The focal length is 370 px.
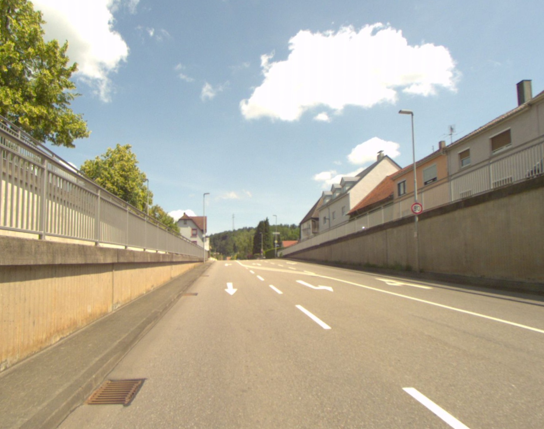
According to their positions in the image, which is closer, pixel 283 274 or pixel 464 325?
pixel 464 325

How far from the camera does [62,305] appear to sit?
549cm

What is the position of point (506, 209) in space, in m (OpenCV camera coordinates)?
(8.05, -0.08, 14.53)

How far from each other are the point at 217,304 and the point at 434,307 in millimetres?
6109

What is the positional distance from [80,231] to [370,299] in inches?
364

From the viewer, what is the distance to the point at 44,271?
4.80 meters

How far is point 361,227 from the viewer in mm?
28675

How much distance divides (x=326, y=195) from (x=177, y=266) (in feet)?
144

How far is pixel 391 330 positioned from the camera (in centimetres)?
783

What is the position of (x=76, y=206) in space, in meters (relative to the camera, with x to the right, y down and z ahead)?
(-3.61, -0.16, 6.49)

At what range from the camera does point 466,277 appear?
16528mm

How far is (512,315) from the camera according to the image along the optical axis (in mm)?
9412

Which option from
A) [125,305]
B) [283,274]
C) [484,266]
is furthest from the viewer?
[283,274]

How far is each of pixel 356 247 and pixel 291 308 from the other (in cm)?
1948

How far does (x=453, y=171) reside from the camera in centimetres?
3089

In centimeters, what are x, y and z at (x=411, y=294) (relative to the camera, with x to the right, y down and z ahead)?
(476, 287, 1374)

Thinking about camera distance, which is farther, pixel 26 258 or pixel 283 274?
pixel 283 274

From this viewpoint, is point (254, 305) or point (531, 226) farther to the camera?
point (531, 226)

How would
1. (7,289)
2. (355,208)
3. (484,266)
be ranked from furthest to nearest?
(355,208)
(484,266)
(7,289)

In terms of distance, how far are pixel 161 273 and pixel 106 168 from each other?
1516cm

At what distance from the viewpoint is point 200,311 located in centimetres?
1009

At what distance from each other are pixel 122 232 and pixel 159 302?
258cm

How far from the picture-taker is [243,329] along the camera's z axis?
26.1ft
